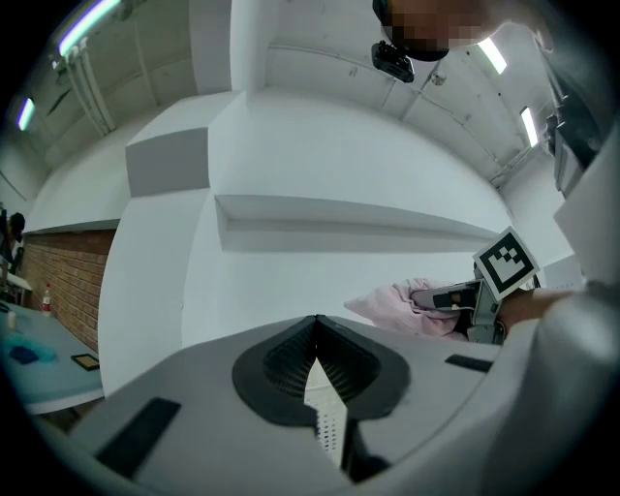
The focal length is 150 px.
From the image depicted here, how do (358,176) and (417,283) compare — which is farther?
(358,176)

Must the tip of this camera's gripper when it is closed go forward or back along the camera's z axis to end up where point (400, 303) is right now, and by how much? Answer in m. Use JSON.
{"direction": "forward", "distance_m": 0.102}

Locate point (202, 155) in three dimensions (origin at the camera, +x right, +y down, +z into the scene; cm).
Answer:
(-35.1, -29.0, 36.1)

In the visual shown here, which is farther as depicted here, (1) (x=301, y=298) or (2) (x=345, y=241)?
(2) (x=345, y=241)

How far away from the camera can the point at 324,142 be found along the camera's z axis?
66.6cm

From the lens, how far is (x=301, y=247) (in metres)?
0.60

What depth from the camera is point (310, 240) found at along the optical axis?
24.32 inches

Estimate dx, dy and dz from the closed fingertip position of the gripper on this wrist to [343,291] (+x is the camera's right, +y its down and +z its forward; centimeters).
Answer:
(11.5, 12.7, 45.1)

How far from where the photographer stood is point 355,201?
0.54 metres

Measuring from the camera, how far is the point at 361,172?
0.62m

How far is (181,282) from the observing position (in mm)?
289

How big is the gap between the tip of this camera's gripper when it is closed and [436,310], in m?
0.19

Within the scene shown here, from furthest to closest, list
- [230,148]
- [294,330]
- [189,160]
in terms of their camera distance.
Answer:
[230,148]
[189,160]
[294,330]

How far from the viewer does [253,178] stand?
48.6cm

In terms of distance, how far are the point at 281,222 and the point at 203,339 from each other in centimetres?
51.4

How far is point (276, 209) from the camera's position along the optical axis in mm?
552

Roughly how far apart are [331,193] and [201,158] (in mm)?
465

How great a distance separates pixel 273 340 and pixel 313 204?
0.51 metres

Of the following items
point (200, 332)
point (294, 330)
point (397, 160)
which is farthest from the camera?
point (397, 160)

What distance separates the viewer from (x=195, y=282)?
33.4cm

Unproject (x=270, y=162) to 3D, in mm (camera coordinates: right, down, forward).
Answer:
(-169, -339, 535)

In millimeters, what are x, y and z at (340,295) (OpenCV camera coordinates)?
(110, 197, 551)

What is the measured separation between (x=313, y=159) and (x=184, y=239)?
0.57 m

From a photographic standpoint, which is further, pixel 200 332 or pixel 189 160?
pixel 189 160

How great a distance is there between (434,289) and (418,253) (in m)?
0.68

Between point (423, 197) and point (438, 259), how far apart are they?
0.40 meters

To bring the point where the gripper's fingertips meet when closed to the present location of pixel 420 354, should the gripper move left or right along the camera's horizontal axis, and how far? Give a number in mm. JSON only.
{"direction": "right", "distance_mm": 38}
